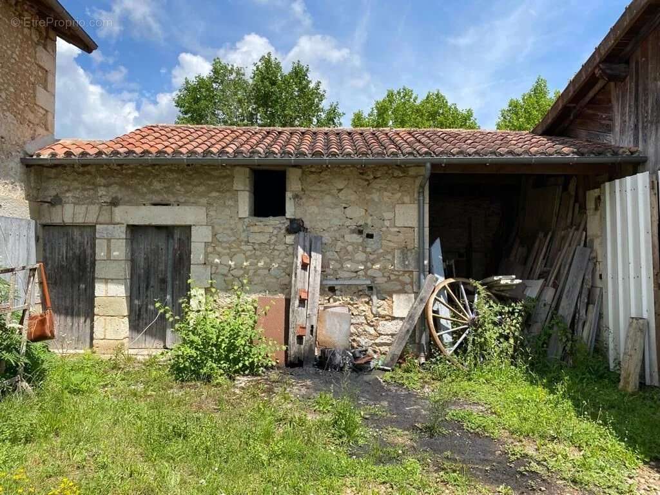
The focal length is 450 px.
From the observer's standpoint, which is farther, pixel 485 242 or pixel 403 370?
pixel 485 242

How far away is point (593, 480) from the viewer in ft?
11.0

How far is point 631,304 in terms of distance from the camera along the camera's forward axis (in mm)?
5480

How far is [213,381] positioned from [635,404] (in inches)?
180

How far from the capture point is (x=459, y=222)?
34.5 ft

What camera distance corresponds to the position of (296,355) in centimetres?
606

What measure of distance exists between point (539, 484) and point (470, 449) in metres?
0.61

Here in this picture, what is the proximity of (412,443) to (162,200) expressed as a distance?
464 cm

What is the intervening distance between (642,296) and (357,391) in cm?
352

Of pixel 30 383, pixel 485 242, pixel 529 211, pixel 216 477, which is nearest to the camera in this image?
pixel 216 477

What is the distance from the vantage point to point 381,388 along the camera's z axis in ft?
17.7

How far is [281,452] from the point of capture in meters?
3.55

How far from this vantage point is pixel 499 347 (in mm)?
5859

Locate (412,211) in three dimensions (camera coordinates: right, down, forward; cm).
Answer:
(116, -50, 638)

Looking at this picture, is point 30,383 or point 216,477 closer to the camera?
point 216,477

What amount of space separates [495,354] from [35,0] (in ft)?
25.2

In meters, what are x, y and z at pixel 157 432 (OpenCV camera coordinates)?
(-1.46, 1.57, 3.85)

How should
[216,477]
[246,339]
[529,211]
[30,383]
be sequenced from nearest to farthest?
[216,477] → [30,383] → [246,339] → [529,211]

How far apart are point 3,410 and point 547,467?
180 inches

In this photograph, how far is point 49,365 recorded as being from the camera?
5.30 metres

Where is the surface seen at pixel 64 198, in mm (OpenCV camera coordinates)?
(-3769, -701, 6441)

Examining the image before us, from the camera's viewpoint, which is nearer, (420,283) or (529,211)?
(420,283)

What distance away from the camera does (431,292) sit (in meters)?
6.16
